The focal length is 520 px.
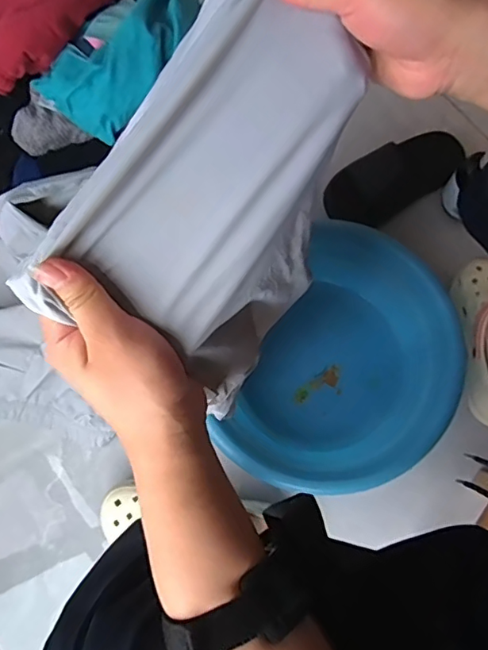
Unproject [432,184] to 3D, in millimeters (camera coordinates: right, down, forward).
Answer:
(332, -247, 911)

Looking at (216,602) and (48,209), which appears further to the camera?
(48,209)

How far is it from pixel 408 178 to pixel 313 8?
2.250ft

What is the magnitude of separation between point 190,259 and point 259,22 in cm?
12.7

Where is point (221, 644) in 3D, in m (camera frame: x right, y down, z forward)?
(-0.011, 0.158, 0.257)

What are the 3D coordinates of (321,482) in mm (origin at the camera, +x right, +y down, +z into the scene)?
(102, 205, 675)

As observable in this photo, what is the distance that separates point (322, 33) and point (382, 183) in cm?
65.4

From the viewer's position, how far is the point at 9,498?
80.6 centimetres

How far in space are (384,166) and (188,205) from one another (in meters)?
0.69

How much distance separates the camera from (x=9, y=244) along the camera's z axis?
0.78m

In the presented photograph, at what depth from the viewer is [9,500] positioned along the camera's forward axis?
2.644 ft

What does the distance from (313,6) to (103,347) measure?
20.4 cm

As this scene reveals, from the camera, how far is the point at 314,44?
0.898ft

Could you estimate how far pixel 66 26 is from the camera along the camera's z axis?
775 mm

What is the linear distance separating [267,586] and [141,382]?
0.413ft

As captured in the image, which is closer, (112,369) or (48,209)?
(112,369)

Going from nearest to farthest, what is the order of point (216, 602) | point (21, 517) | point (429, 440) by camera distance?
point (216, 602), point (429, 440), point (21, 517)

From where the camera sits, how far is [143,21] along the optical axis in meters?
0.73

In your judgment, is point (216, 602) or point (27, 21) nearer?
point (216, 602)

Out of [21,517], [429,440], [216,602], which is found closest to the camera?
[216,602]

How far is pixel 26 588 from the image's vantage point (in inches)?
30.50

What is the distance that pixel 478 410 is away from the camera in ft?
2.43

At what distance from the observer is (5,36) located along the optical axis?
0.75 meters
